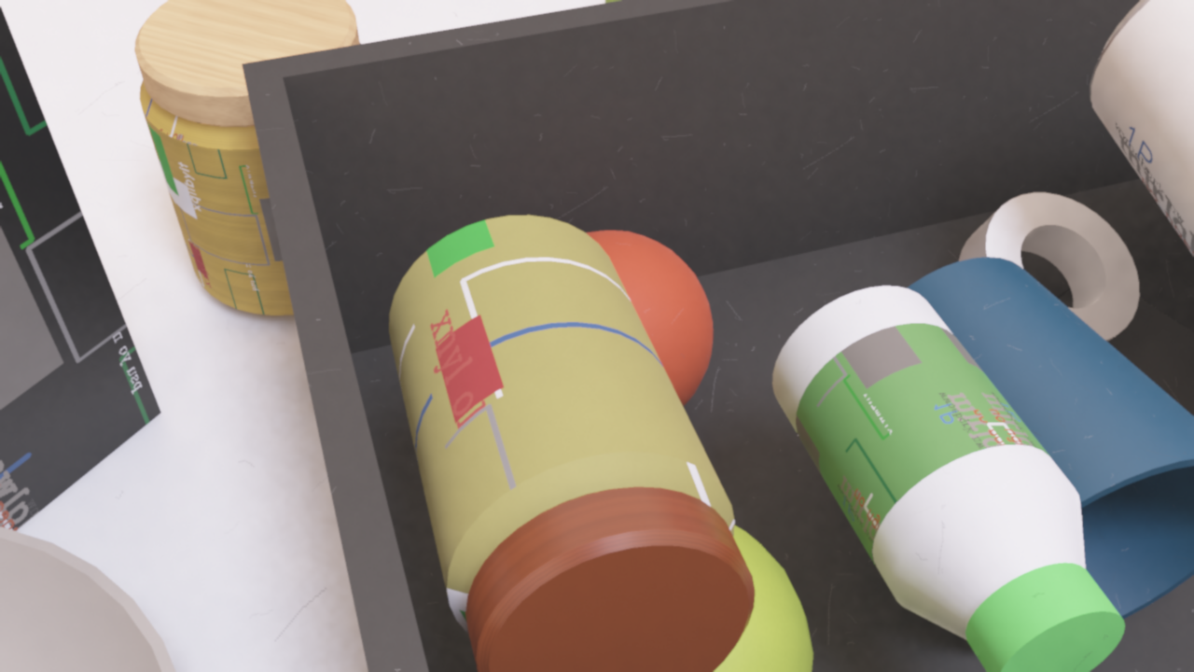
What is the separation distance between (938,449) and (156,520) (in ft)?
0.811

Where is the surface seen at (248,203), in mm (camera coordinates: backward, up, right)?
(-403, 44, -116)

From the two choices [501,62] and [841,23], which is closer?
[501,62]

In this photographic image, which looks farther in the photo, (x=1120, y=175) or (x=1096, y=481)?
(x=1120, y=175)

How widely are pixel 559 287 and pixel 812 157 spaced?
0.193 meters

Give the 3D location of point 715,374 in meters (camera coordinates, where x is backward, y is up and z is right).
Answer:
(-0.426, -0.014, 0.042)

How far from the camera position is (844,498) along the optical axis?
0.959ft

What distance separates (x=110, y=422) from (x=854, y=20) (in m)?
0.276

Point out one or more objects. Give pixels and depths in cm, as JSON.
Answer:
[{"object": "bottle", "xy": [945, 483], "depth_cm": 26.7}]

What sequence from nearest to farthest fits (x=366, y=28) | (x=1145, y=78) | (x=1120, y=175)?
(x=1145, y=78) < (x=1120, y=175) < (x=366, y=28)

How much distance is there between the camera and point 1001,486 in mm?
263

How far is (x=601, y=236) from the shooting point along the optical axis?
38.0 centimetres

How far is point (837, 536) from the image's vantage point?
38.0cm

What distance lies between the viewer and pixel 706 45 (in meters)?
0.386

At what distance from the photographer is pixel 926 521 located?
0.266m

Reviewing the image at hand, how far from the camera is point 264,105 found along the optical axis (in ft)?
1.107

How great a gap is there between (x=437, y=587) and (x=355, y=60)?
6.22 inches

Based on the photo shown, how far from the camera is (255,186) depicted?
0.398 m
